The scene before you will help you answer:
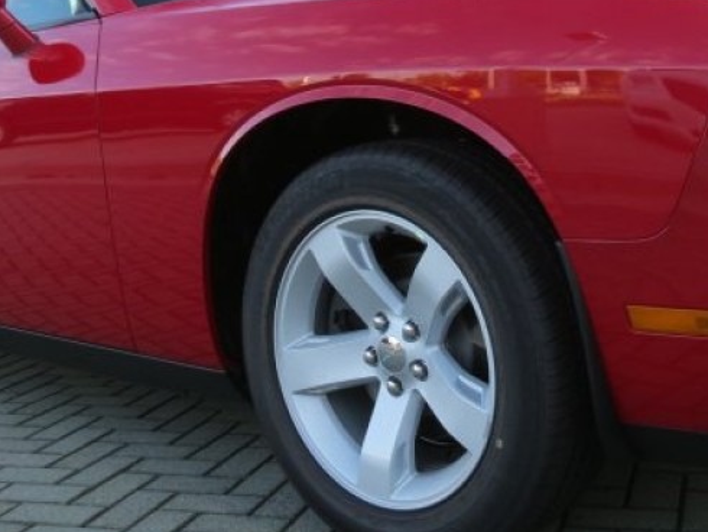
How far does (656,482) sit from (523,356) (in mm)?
778

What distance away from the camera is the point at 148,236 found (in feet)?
8.10

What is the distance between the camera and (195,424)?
10.5 feet

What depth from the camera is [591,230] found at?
1.73m

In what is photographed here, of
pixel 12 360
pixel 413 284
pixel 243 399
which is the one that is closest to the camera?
pixel 413 284

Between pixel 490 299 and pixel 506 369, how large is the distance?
0.13 m

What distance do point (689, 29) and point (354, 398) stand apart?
1109mm

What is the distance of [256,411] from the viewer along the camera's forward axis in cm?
238

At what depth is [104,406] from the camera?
348 cm

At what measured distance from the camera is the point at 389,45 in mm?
1985

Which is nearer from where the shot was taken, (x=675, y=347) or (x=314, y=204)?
(x=675, y=347)

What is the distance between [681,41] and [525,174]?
36cm

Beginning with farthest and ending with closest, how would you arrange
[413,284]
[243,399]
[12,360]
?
1. [12,360]
2. [243,399]
3. [413,284]

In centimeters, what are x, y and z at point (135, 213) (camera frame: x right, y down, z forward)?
(-52, -13, 247)

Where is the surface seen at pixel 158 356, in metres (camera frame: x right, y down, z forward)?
(-0.48, 0.22, 2.61)

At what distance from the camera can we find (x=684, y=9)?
165cm

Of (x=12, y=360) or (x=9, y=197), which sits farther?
(x=12, y=360)

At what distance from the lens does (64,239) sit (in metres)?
2.70

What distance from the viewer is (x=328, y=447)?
2241 mm

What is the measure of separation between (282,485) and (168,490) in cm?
29

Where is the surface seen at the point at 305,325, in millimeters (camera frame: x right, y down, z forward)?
(-103, 127, 2265)

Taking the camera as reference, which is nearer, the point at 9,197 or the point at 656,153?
the point at 656,153

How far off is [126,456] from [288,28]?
1392 mm
